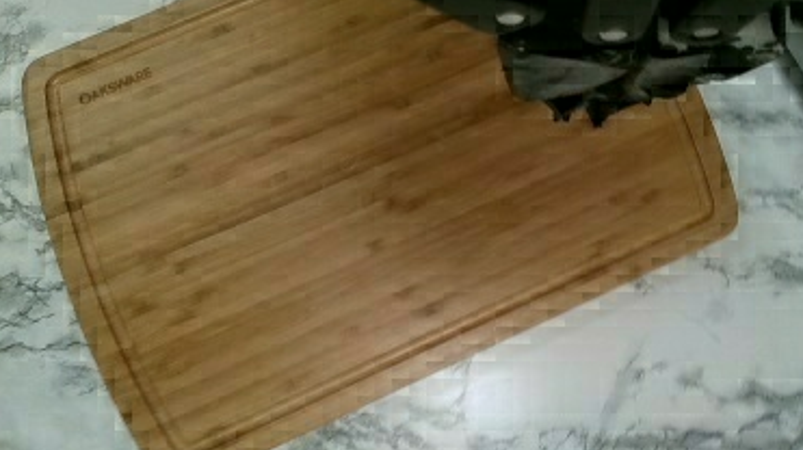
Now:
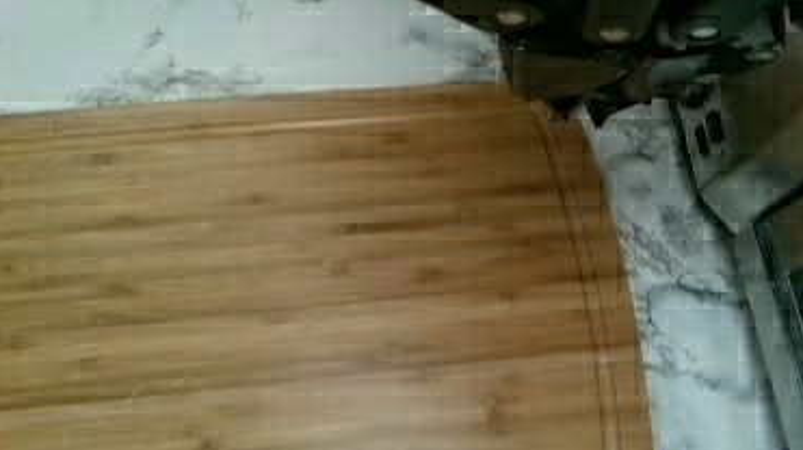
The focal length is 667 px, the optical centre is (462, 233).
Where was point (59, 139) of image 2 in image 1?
[179, 26]
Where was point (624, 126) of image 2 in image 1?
out of view
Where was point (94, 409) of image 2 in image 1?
[298, 207]
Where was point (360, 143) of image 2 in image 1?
out of view
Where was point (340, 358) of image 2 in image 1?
[461, 117]
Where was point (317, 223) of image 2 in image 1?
[404, 28]
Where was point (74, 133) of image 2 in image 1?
[189, 17]
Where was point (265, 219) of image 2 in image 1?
[364, 37]
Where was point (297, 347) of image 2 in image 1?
[426, 120]
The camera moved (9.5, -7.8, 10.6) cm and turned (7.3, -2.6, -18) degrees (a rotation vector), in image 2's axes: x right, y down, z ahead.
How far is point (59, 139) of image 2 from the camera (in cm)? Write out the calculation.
In image 1: (179, 26)
Lens distortion: small
With the camera's turn undone = (179, 26) rotated by (-7.3, 2.6, 18) degrees = (284, 50)
Parallax in x = 284 - 59 = 225 px
Pixels from centre = 284 - 462 = -178 px
Depth = (focal length * move right - pixels from centre * move ahead) / parallax = (667 * 9.5 - (-178) * 10.6) / 225 = (6336.5 - (-1886.8)) / 225 = 8223.3 / 225 = 36.5 cm
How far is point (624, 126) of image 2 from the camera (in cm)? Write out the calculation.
In image 1: out of view, so can't triangulate
Depth by eye ~ 41.1 cm
